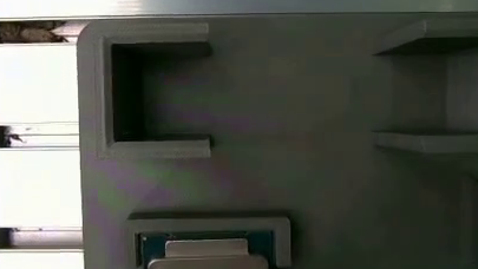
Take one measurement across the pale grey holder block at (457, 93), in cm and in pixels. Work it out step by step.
Actual size: about 3.8 cm
Endpoints: (457, 19), (457, 152)
Apparent size = 152 - 19 = 133 px
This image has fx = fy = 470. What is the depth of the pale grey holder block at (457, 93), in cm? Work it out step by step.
Depth = focal length * actual size / apparent size = 470 * 3.8 / 133 = 13.4 cm
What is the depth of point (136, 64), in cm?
16.3
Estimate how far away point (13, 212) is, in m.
0.182
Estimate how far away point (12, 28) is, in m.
0.179
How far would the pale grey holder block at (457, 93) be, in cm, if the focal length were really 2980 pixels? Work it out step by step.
Depth = focal length * actual size / apparent size = 2980 * 3.8 / 133 = 85.1 cm
